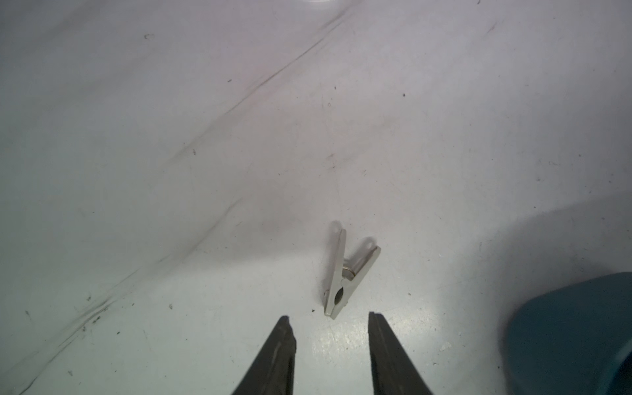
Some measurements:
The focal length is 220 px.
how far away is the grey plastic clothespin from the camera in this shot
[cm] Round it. 15
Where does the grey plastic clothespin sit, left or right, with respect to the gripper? right
